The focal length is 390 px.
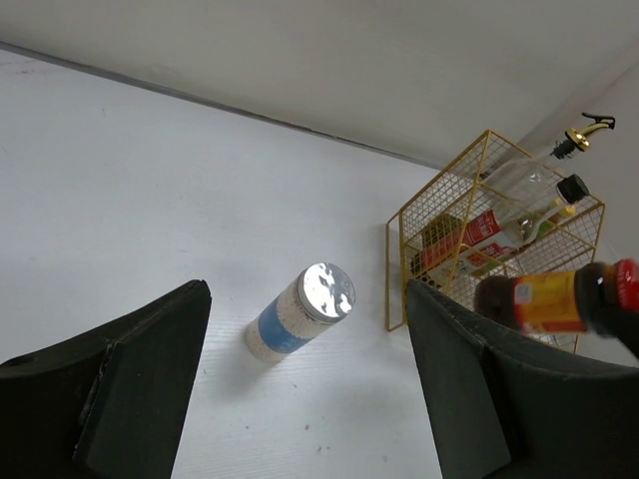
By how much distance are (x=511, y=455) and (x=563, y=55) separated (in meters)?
0.858

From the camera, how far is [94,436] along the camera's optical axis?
74 millimetres

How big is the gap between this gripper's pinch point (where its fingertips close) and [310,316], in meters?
0.210

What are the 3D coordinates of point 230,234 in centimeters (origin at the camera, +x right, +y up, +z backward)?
(-12.2, 1.5, -51.7)

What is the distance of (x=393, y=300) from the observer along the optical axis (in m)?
0.603

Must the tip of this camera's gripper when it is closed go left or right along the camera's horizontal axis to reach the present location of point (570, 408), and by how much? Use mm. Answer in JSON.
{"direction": "right", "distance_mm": 39}

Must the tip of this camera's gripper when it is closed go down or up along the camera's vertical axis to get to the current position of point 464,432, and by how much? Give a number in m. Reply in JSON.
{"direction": "down", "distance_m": 0.026}

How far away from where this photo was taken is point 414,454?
1.597 ft

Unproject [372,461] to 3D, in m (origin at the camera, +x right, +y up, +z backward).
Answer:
(0.059, -0.254, -0.455)

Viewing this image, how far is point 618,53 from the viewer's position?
2.421 ft

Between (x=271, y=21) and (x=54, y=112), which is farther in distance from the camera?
(x=271, y=21)

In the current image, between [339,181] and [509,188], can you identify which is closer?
[509,188]

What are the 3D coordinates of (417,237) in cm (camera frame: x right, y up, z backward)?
(16.4, 1.4, -67.2)

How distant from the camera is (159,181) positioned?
0.505 meters

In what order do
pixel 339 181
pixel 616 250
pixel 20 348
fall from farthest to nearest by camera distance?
pixel 616 250
pixel 339 181
pixel 20 348

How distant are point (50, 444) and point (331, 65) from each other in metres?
0.660

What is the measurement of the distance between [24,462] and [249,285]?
43.5 cm

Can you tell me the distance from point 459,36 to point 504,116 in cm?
26.3

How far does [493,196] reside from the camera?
523 mm

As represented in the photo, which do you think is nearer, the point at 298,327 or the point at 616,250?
the point at 298,327

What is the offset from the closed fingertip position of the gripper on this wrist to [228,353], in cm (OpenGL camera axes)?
(-9.9, -10.5, -28.6)

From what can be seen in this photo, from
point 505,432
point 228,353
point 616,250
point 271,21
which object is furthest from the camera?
point 616,250

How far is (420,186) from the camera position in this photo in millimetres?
809

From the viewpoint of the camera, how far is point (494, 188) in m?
0.527

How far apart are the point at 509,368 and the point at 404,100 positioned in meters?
0.737

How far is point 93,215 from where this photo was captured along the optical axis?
439mm

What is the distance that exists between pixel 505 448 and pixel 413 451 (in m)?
0.481
